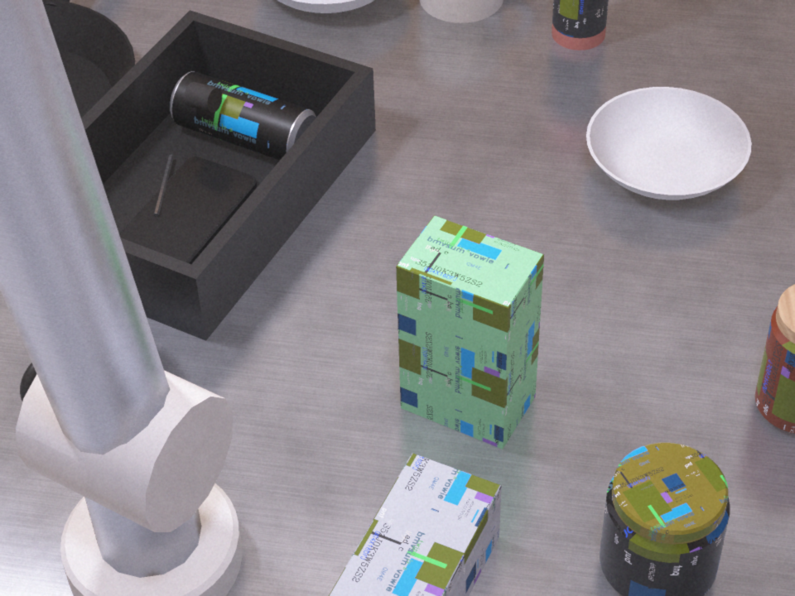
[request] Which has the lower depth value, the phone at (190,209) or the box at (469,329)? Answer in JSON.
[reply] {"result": "box"}
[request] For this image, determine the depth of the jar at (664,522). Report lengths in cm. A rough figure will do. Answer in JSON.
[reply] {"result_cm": 110}
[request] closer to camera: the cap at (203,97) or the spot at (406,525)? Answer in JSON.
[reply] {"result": "spot at (406,525)"}
